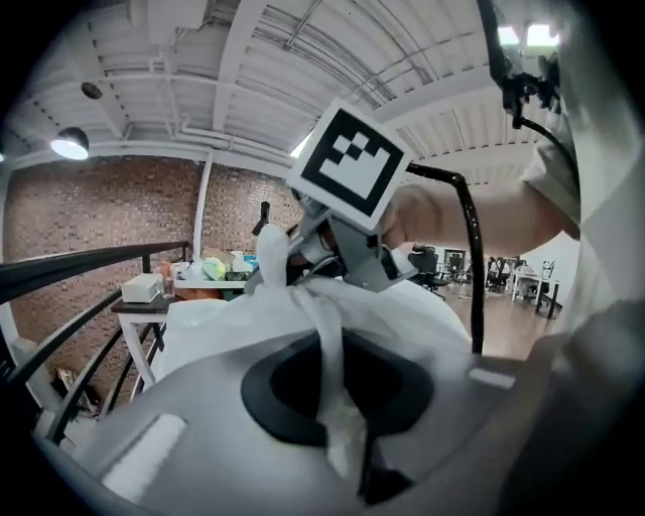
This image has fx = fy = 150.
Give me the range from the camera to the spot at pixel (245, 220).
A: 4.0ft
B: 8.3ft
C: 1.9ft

B

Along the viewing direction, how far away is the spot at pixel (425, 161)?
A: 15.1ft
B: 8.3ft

B

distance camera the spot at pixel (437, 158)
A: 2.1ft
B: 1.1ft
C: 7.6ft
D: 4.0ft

C

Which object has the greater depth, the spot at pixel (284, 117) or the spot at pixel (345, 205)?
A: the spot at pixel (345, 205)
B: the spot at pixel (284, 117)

B

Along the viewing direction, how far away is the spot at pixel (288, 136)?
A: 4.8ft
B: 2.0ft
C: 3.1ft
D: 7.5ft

D

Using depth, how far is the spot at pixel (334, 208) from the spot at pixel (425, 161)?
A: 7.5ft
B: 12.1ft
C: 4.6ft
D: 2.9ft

B

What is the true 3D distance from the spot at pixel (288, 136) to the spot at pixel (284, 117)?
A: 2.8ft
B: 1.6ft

B

